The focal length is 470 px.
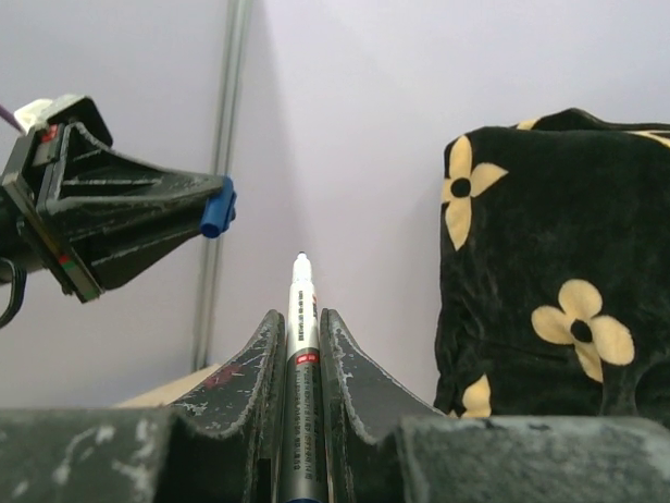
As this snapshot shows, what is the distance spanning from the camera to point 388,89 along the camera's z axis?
812 millimetres

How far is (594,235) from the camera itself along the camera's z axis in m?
0.504

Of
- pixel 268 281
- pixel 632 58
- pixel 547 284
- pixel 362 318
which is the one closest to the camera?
pixel 547 284

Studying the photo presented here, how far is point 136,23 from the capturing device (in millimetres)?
745

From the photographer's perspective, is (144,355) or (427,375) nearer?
(427,375)

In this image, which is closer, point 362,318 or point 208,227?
point 208,227

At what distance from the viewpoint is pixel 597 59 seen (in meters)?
0.664

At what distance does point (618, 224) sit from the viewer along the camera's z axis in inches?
19.62

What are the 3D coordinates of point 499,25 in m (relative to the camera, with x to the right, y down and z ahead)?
(0.249, -0.341, 0.717)

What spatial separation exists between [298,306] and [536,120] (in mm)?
619

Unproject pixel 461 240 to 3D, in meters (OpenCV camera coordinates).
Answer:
(0.174, -0.015, 0.654)

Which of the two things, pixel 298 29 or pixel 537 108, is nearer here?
pixel 537 108

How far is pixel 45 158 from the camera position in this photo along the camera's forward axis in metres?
0.252

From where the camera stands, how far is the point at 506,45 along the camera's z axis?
2.352 ft

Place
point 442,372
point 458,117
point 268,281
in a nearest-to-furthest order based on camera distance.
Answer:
point 442,372
point 458,117
point 268,281

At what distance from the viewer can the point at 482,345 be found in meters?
0.569

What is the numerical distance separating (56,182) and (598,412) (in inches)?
19.33

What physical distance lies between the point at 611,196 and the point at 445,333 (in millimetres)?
250

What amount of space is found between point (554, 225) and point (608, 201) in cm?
5.8

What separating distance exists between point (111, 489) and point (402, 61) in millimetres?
844

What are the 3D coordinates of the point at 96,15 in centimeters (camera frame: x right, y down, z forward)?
(-35.5, -35.0, 68.4)

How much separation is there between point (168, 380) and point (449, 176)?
2.294 feet

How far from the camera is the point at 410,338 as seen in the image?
0.820 m
